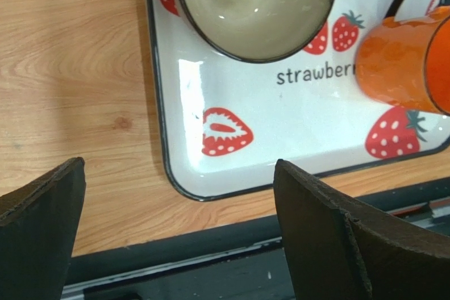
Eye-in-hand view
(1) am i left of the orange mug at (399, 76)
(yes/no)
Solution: yes
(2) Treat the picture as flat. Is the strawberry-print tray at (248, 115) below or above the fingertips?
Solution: above
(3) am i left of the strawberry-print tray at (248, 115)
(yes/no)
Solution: yes
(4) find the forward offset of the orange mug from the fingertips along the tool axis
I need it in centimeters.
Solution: 16.3 centimetres
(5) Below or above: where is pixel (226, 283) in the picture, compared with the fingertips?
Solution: below
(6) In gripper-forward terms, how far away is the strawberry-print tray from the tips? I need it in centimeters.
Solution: 15.3 centimetres
